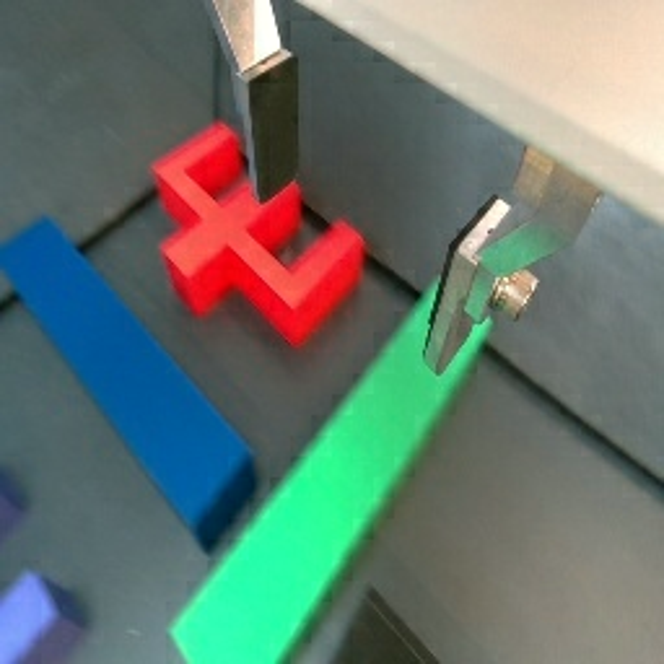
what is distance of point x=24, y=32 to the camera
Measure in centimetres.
Around 28.1 centimetres.
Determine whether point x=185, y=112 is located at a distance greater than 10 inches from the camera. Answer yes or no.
yes
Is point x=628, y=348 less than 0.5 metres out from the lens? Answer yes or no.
yes
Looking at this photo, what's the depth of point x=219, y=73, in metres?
Close to 0.373 metres.
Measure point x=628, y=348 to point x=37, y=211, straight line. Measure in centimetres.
39.1 centimetres or so.
